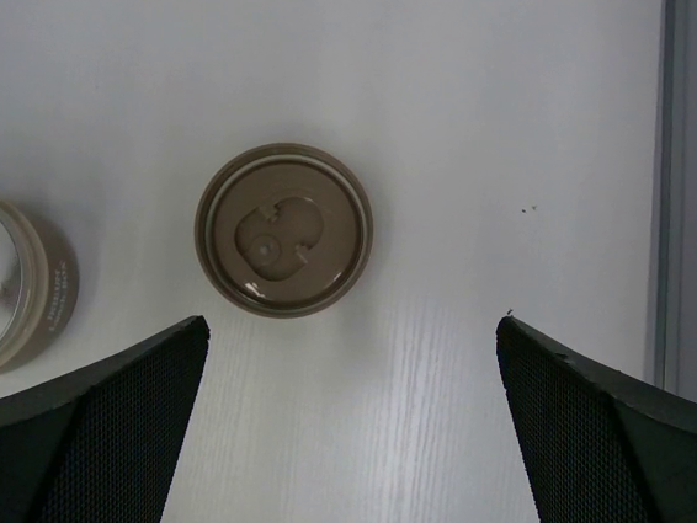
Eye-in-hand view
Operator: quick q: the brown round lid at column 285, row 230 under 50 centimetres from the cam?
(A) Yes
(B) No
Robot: A
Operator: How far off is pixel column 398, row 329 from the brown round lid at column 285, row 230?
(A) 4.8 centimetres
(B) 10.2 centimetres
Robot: B
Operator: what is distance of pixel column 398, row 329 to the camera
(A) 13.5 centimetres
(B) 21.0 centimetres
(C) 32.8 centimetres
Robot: C
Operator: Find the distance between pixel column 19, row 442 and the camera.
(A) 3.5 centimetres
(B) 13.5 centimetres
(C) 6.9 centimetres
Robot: C
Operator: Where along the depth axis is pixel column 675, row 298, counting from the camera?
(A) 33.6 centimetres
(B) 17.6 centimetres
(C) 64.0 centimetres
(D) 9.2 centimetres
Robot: A
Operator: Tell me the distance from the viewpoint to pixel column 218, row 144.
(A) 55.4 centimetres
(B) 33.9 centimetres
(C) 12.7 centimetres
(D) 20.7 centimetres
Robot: B
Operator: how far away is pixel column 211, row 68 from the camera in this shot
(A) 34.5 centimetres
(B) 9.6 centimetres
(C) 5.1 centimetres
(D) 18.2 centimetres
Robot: A
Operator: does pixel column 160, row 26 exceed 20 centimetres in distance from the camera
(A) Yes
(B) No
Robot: A
